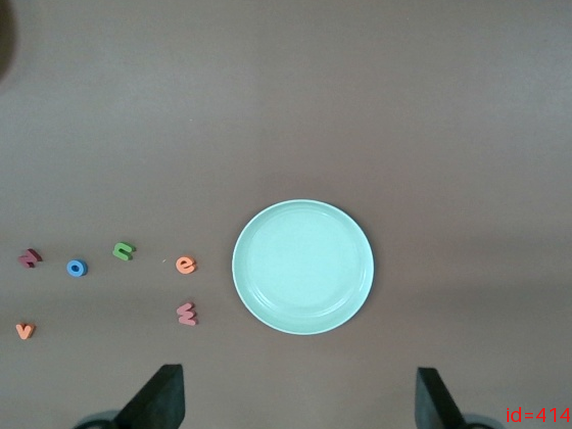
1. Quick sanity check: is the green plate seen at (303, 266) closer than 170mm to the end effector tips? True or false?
false
